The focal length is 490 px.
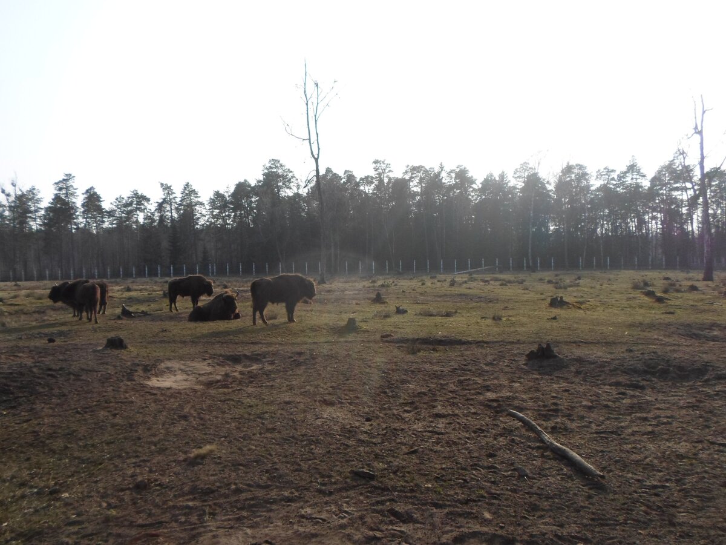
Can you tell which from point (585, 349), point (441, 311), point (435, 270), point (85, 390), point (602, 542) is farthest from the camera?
point (435, 270)

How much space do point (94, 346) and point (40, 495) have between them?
298 inches

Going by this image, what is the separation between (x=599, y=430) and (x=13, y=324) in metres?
18.8

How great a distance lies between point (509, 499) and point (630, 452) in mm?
1932

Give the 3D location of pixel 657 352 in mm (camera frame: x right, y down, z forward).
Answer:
(5861, 1596, 9758)

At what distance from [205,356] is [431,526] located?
784 cm

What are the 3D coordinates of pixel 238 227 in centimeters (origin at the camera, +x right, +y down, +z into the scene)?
(-1935, -689, 7588)

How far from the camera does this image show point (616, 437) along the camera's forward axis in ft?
19.8

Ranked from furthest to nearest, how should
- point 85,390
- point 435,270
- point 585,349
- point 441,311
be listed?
point 435,270 > point 441,311 > point 585,349 > point 85,390

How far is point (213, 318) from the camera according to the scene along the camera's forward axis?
17.4 meters

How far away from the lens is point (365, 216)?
71.8 m

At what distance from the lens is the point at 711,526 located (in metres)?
4.13

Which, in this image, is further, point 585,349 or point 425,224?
point 425,224

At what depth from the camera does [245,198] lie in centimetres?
7362

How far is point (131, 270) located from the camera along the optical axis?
74.9 m

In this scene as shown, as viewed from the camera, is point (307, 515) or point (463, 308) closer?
point (307, 515)

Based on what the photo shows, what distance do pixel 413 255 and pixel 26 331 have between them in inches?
2354

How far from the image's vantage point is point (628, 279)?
3616 centimetres

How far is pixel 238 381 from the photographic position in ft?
29.4

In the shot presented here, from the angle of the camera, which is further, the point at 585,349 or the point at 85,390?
the point at 585,349

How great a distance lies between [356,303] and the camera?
21.1 m

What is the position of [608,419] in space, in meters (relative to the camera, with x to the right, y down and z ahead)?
(3.30, 1.98, 6.58)

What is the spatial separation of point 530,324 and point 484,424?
818 cm
